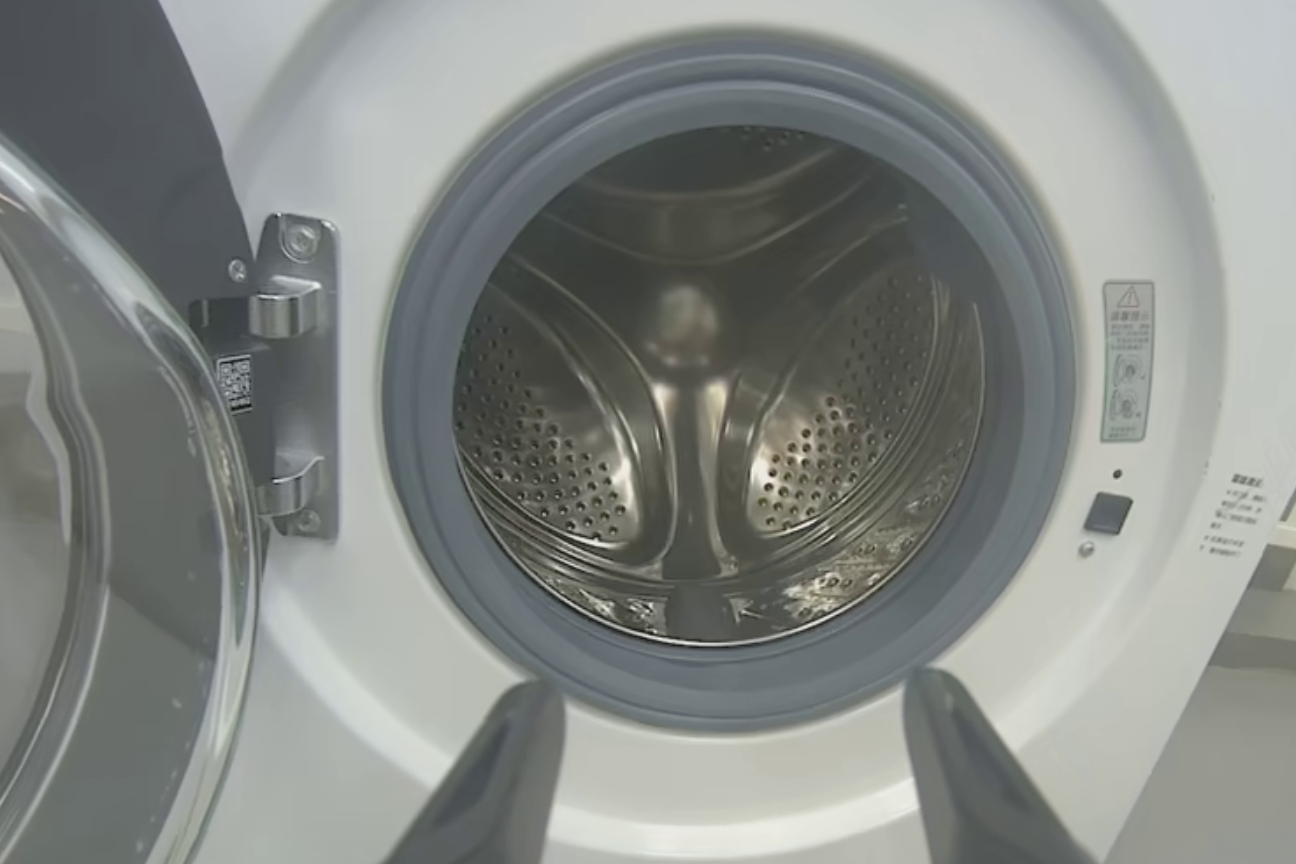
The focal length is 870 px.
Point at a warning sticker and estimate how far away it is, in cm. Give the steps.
Pixel: (1128, 297)
Edge pixels: (1127, 441), (1129, 282)
Size in pixels = sqrt((1129 - 1127)^2 + (441 - 282)^2) = 159 px
True size ≈ 7.9 cm
Depth = focal length * true size / size in pixels = 870 * 7.9 / 159 = 43.2 cm
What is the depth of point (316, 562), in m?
0.395
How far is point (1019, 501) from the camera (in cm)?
44.1
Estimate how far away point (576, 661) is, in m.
0.444
